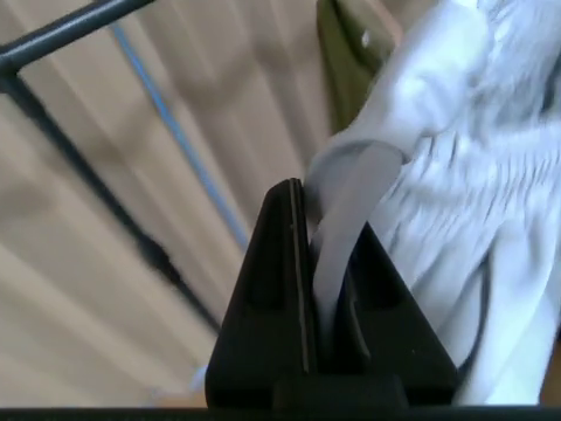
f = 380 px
**farther from camera: the spot at pixel (50,235) than the spot at pixel (186,356)? Return a boolean.**
False

**How much distance separates the camera from the spot at pixel (182,91)?**
23.6 inches.

**Guess how far the spot at pixel (7,274) is from the lens.**
27.3 inches.

**Find which of the spot at pixel (152,158) and the spot at pixel (50,315) lies farther from the camera.**
The spot at pixel (50,315).

**What's the distance between the spot at pixel (186,356) and the spot at pixel (164,297)?**
11.7 inches.

**Checking: how far is the spot at pixel (164,297) from my camera right now?**
37.6 inches.

**Between the spot at pixel (152,158) and the spot at pixel (50,315), how far is it?**
17.6 inches.

